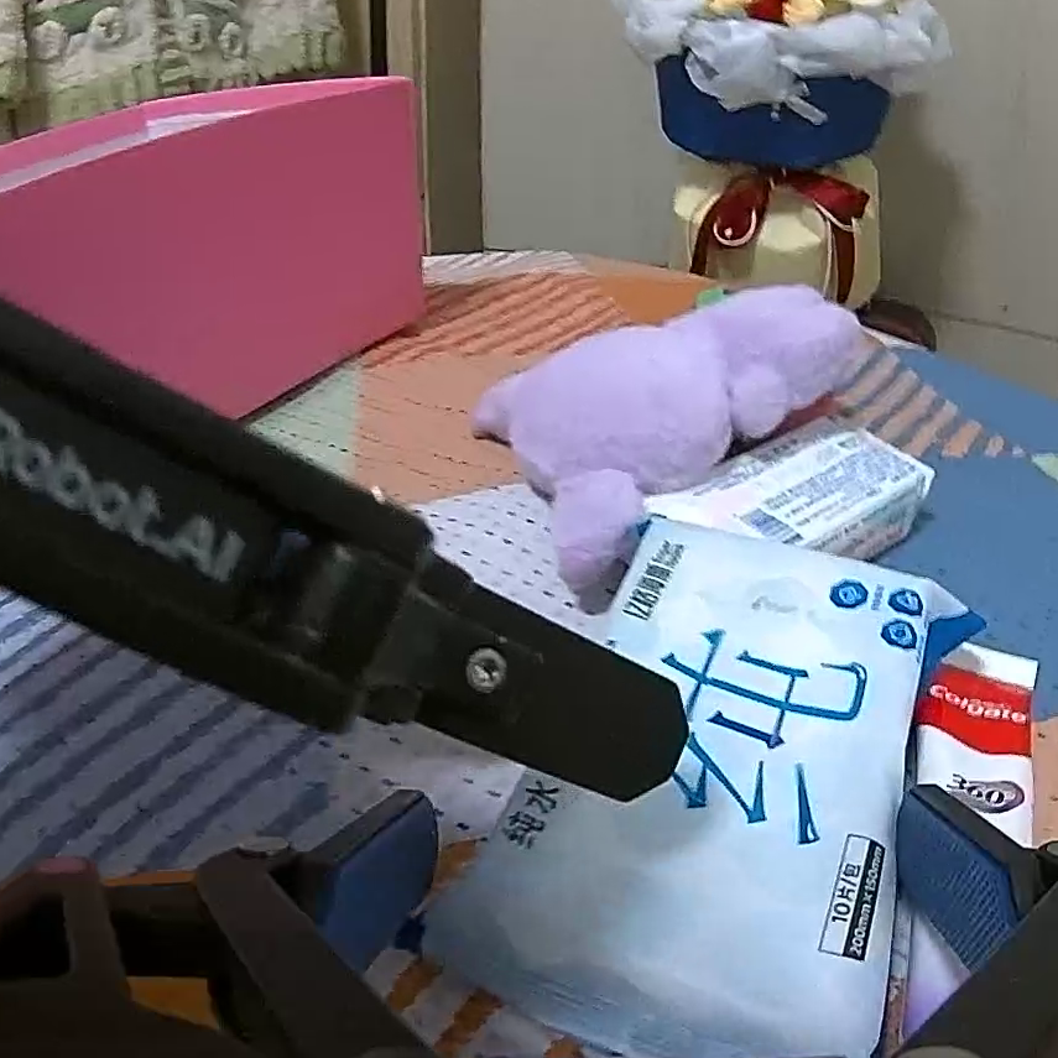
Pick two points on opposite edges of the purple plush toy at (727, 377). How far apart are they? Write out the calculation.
Actual span ~ 10.1 cm
Edges: (537, 490), (842, 309)
Apparent span = sqrt((842 - 537)**2 + (490 - 309)**2) = 355 px
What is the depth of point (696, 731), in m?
0.166
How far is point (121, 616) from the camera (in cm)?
7.2
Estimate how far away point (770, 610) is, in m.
0.189
